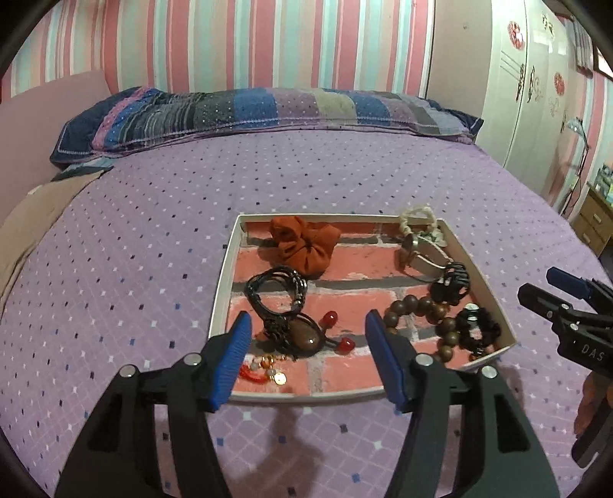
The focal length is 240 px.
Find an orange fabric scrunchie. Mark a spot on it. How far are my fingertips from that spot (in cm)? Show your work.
Where the fingertips would meet: at (306, 313), depth: about 13.1 cm
Orange fabric scrunchie: at (305, 246), depth: about 28.9 cm
Ahead = object depth - fingertip depth = 28.9 - 13.1 = 15.8 cm
Right of the fingertips: about -0.1 cm
Down from the fingertips: about -4.1 cm
Distance = sqrt(ahead^2 + right^2 + down^2) = sqrt(15.8^2 + (-0.1)^2 + (-4.1)^2) = 16.3 cm
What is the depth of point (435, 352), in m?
0.21
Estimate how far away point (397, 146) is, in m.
0.75
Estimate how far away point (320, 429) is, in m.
0.16
